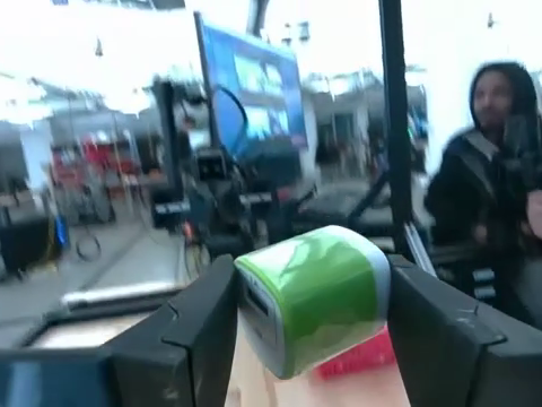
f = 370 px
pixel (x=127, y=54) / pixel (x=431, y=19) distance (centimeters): 329
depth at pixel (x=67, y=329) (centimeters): 68
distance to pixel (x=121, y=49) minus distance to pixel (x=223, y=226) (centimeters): 354
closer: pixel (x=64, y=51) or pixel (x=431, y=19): pixel (x=431, y=19)
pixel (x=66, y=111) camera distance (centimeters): 446
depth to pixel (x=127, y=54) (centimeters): 425
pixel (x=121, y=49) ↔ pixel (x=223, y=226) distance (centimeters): 430
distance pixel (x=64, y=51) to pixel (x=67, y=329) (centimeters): 441
